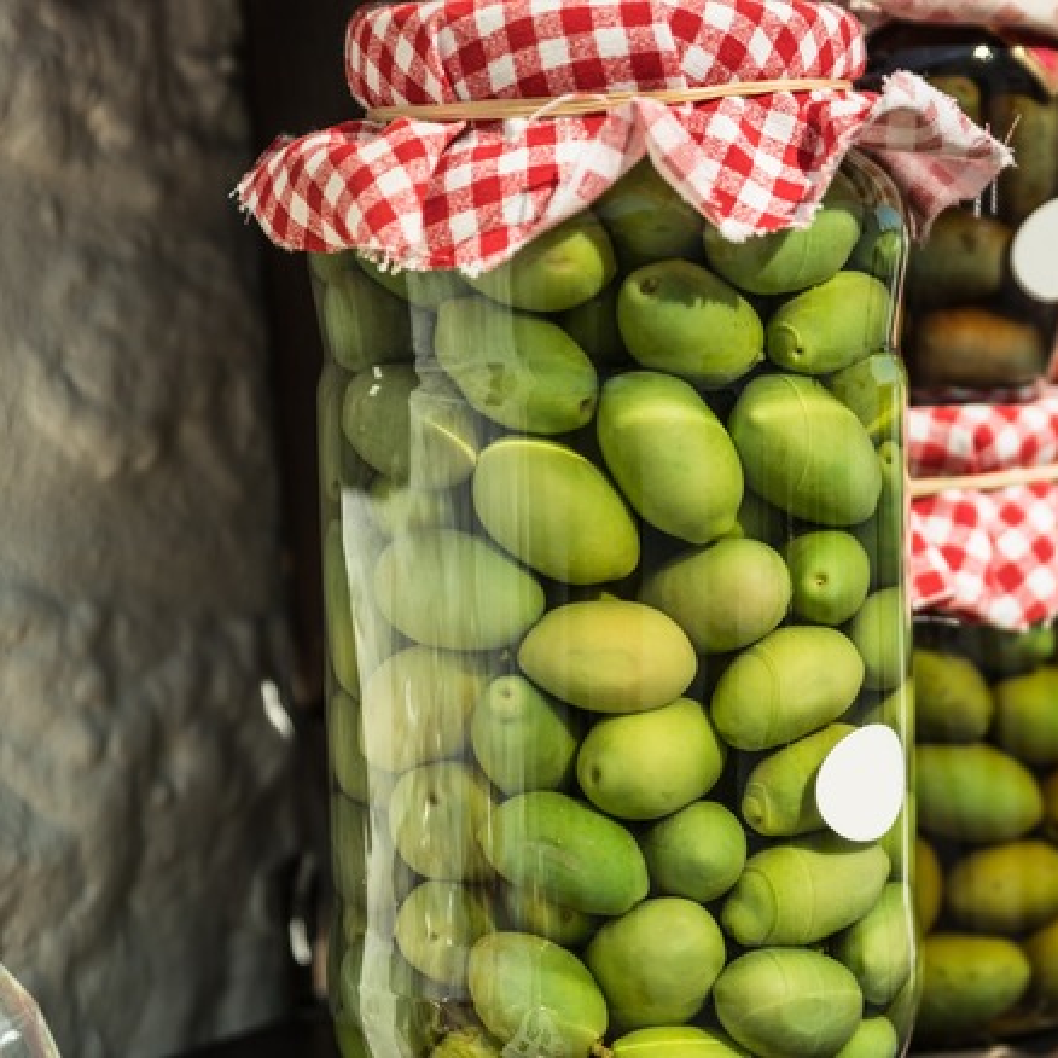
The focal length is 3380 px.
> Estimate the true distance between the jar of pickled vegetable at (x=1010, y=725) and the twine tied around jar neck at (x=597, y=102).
approximately 0.211 m
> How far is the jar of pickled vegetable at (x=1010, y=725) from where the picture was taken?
approximately 0.837 m
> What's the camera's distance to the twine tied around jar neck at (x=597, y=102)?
approximately 0.705 m
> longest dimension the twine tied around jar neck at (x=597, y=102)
approximately 0.101 m
